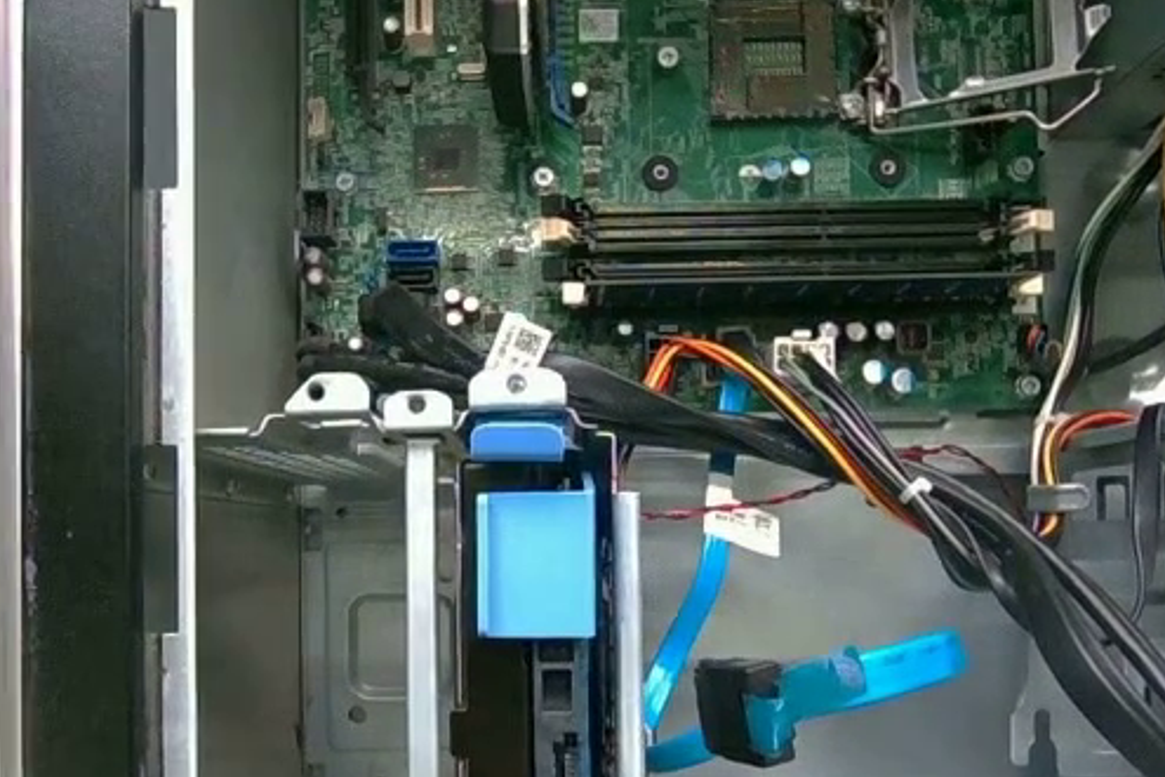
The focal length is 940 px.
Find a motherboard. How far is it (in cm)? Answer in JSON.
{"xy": [608, 140], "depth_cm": 30.9}
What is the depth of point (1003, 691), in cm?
31.7
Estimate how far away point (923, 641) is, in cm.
19.4
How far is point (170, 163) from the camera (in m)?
0.159
